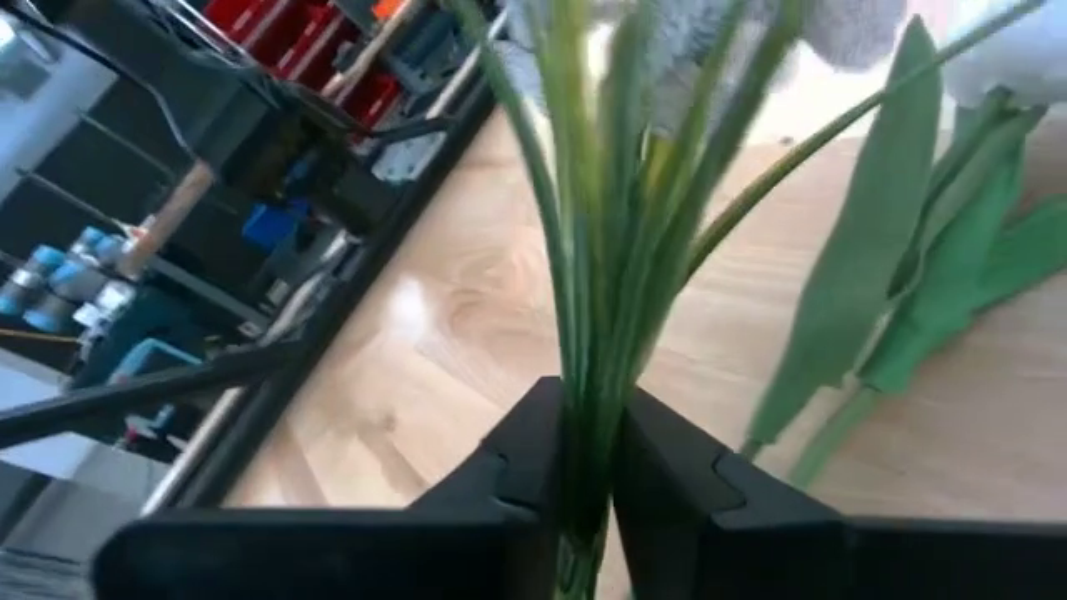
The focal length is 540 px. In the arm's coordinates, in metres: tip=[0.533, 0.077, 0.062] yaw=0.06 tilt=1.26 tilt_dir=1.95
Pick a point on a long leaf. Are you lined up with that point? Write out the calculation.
Long leaf: pixel (842, 299)
Where the gripper would land if lowered vertically: (748, 493)
Error right in the picture: about 0.043 m
Error up in the picture: about 0.031 m
Picture right, in the arm's axes = (cos(yaw), sin(yaw)) = (cos(0.06), sin(0.06)) = (0.998, 0.060)
Picture up, in the arm's axes = (-sin(yaw), cos(yaw)) = (-0.060, 0.998)
Move = error right * picture right + error up * picture up = 0.043 * (0.998, 0.060) + 0.031 * (-0.060, 0.998) = (0.041, 0.034) m
New position = tip + move = (0.533, 0.077) + (0.041, 0.034) = (0.574, 0.111) m
Distance to move = sqrt(0.041^2 + 0.034^2) = 0.053 m
Lined up (within 0.02 m)? 0.053 >= 0.02, so no
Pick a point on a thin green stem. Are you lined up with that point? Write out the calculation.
Thin green stem: pixel (854, 410)
Where the gripper would land if lowered vertically: (748, 493)
Error right in the picture: about 0.032 m
Error up in the picture: about 0.012 m
Picture right, in the arm's axes = (cos(yaw), sin(yaw)) = (cos(0.06), sin(0.06)) = (0.998, 0.060)
Picture up, in the arm's axes = (-sin(yaw), cos(yaw)) = (-0.060, 0.998)
Move = error right * picture right + error up * picture up = 0.032 * (0.998, 0.060) + 0.012 * (-0.060, 0.998) = (0.031, 0.014) m
New position = tip + move = (0.533, 0.077) + (0.031, 0.014) = (0.564, 0.091) m
Distance to move = sqrt(0.031^2 + 0.014^2) = 0.034 m
Lined up (within 0.02 m)? 0.034 >= 0.02, so no
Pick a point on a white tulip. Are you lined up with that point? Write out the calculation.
White tulip: pixel (1017, 60)
Where the gripper would land if lowered vertically: (748, 493)
Error right in the picture: about 0.100 m
Error up in the picture: about 0.064 m
Picture right, in the arm's axes = (cos(yaw), sin(yaw)) = (cos(0.06), sin(0.06)) = (0.998, 0.060)
Picture up, in the arm's axes = (-sin(yaw), cos(yaw)) = (-0.060, 0.998)
Move = error right * picture right + error up * picture up = 0.100 * (0.998, 0.060) + 0.064 * (-0.060, 0.998) = (0.096, 0.070) m
New position = tip + move = (0.533, 0.077) + (0.096, 0.070) = (0.629, 0.147) m
Distance to move = sqrt(0.096^2 + 0.070^2) = 0.119 m
Lined up (within 0.02 m)? 0.119 >= 0.02, so no
